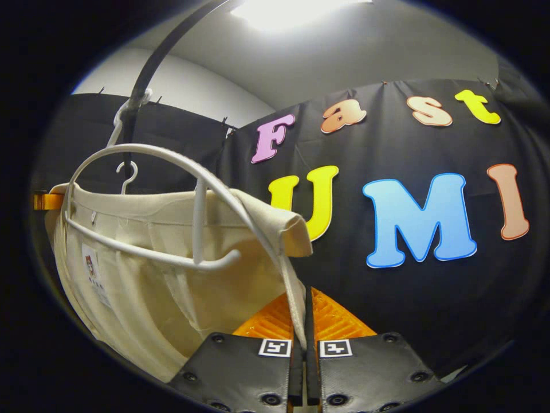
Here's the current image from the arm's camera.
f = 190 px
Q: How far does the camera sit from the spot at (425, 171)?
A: approximately 17.8 inches
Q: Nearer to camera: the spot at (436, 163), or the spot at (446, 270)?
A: the spot at (446, 270)
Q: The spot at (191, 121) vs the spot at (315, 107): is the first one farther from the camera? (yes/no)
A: yes
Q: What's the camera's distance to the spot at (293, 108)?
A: approximately 37.8 inches
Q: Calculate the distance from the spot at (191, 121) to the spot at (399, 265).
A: approximately 58.7 inches
